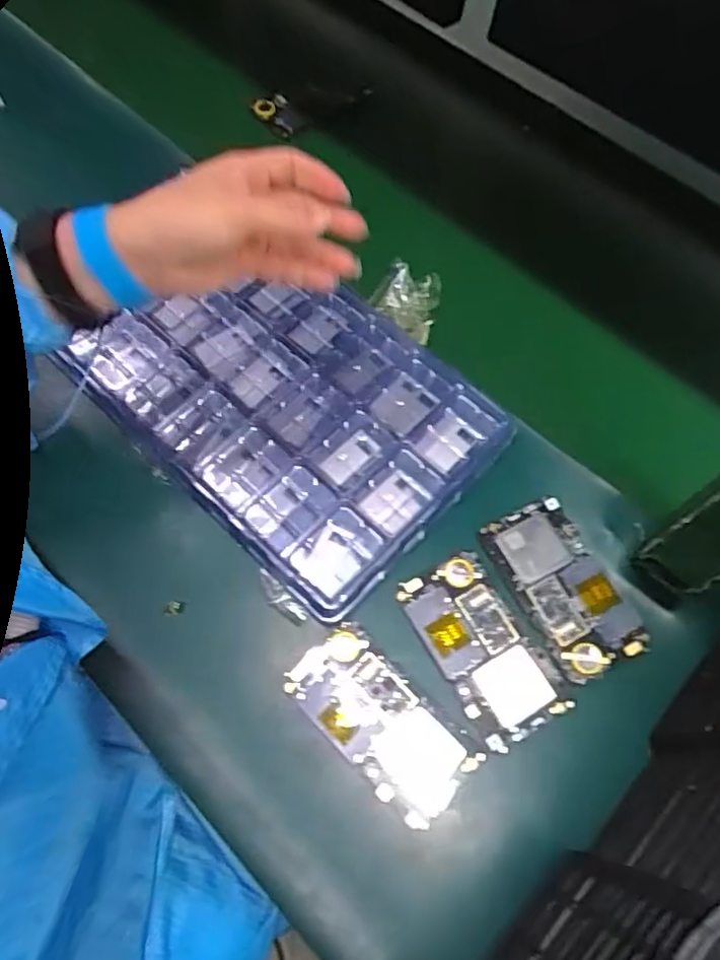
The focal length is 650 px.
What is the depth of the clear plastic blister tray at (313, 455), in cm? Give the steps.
Edge pixels: (78, 338), (355, 606)
True span ≈ 30.1 cm
Span in pixels = √((355 - 78)² + (606 - 338)²) = 385 px
Depth = focal length × true span / span in pixels = 650 × 30.1 / 385 = 50.8 cm
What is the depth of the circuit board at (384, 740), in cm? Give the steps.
Edge pixels: (305, 652), (454, 799)
True span ≈ 13.5 cm
Span in pixels = √((454 - 305)² + (799 - 652)²) = 209 px
Depth = focal length × true span / span in pixels = 650 × 13.5 / 209 = 42.0 cm
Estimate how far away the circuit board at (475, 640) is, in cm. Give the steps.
Edge pixels: (432, 571), (536, 729)
True span ≈ 12.8 cm
Span in pixels = √((536 - 432)² + (729 - 571)²) = 189 px
Depth = focal length × true span / span in pixels = 650 × 12.8 / 189 = 44.0 cm
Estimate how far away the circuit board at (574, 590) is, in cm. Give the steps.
Edge pixels: (512, 513), (614, 664)
True span ≈ 12.8 cm
Span in pixels = √((614 - 512)² + (664 - 513)²) = 182 px
Depth = focal length × true span / span in pixels = 650 × 12.8 / 182 = 45.7 cm
